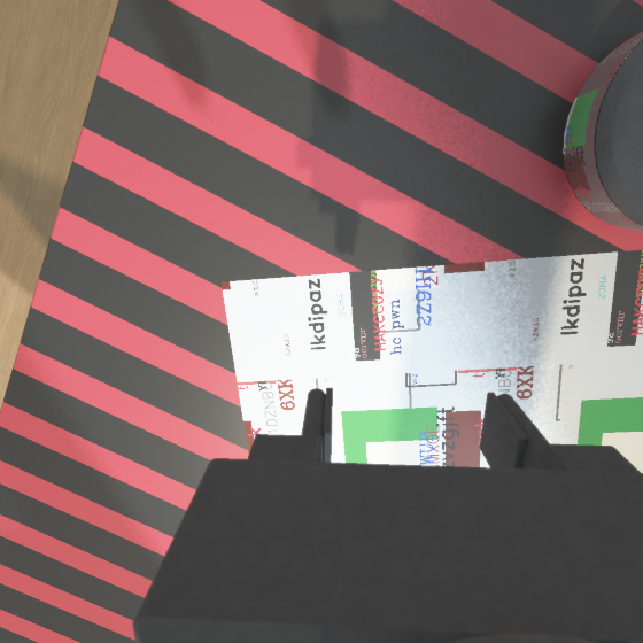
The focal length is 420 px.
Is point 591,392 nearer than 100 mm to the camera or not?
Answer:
No
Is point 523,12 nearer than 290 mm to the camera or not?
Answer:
Yes
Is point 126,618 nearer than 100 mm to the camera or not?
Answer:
No
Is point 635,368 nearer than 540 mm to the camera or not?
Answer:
Yes
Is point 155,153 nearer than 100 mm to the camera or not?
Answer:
No
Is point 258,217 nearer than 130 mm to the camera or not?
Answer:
No
